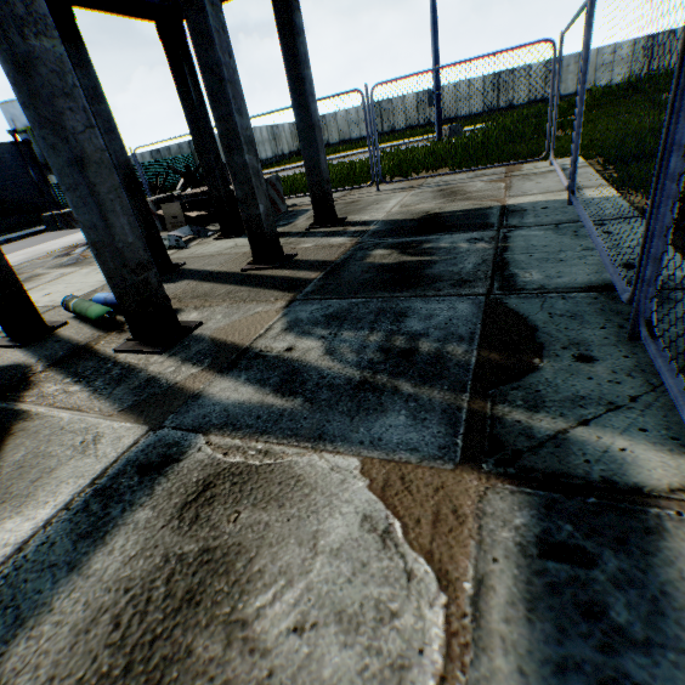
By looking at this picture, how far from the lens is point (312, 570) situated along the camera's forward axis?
4.74 feet

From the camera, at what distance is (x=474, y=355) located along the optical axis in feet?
8.42

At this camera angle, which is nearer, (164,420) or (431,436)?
(431,436)

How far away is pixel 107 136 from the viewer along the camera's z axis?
17.5 feet

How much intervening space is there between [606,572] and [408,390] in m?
1.25

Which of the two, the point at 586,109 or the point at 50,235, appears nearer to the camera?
the point at 586,109

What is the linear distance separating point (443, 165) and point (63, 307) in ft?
32.6

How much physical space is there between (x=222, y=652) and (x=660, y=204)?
8.85ft

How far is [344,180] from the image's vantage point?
13408mm

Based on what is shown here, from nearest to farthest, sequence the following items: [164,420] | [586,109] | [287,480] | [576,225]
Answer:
[287,480], [164,420], [576,225], [586,109]

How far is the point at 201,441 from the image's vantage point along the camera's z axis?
224 centimetres

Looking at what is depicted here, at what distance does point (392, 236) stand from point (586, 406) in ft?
13.5

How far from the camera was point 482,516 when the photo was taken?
1533 mm

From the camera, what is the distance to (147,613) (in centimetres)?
139

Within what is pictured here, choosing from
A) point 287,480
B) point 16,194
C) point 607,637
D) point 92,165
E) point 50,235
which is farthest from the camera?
point 16,194

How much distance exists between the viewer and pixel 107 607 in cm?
144

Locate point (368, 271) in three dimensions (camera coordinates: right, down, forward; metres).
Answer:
(0.29, -0.80, 4.45)

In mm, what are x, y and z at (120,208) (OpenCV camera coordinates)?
(-1849, -1114, 3212)

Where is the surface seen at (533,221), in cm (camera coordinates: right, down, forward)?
(239, -151, 502)

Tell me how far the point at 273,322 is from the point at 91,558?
2334mm

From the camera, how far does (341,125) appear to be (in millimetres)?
42368

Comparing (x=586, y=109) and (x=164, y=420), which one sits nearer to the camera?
(x=164, y=420)

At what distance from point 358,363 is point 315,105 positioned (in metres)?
5.47
